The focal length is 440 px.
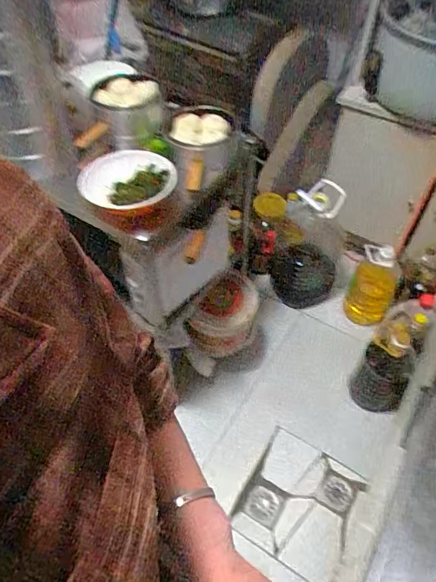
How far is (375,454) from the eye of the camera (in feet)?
4.505

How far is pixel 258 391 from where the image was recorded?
1545 mm

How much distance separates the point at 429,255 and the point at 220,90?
3.416ft

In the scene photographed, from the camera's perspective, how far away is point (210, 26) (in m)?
1.371

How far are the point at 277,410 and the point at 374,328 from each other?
1.626ft

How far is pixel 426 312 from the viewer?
145.9 centimetres

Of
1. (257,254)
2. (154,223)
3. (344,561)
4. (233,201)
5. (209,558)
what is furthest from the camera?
(257,254)

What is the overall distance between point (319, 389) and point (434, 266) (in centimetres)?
69.7

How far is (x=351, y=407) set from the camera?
1.488 m

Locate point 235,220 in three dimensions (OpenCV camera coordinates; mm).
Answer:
(66, -265, 1648)

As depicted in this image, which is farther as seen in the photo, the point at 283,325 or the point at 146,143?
the point at 283,325

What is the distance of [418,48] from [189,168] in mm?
760

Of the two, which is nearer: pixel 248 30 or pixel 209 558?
pixel 209 558

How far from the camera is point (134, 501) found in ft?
0.755

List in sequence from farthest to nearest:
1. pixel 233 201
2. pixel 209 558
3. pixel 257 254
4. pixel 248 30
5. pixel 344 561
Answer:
pixel 257 254 > pixel 233 201 > pixel 248 30 > pixel 344 561 > pixel 209 558

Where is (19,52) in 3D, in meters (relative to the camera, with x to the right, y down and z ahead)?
(-0.391, -0.470, 0.861)

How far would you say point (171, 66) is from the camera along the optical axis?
5.684 ft

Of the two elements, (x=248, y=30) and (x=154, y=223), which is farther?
(x=248, y=30)

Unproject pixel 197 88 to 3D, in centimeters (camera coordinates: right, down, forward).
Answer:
(-8.3, -81.4, 175.9)

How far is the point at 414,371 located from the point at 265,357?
1.595 feet

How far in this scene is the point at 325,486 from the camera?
4.466 feet

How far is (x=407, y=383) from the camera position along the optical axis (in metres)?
1.391

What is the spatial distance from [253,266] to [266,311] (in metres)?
0.254
